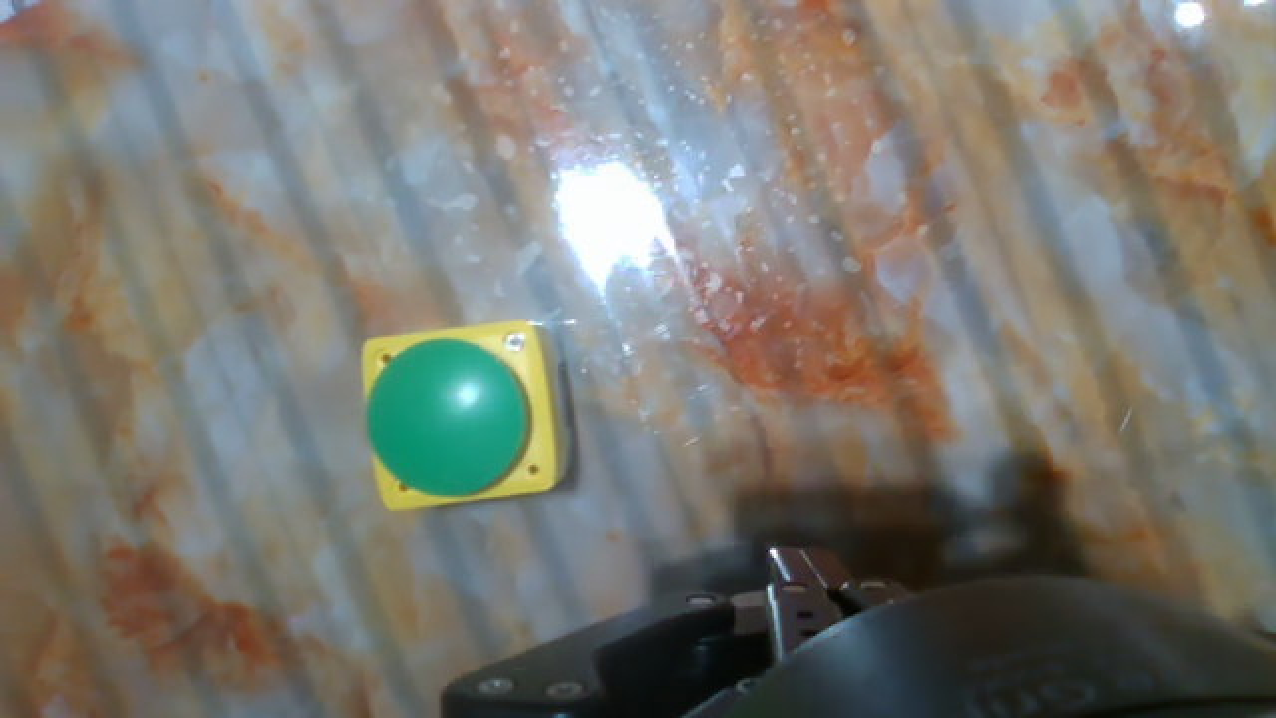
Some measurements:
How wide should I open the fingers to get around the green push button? 6 centimetres.
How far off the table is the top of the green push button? 9 centimetres.
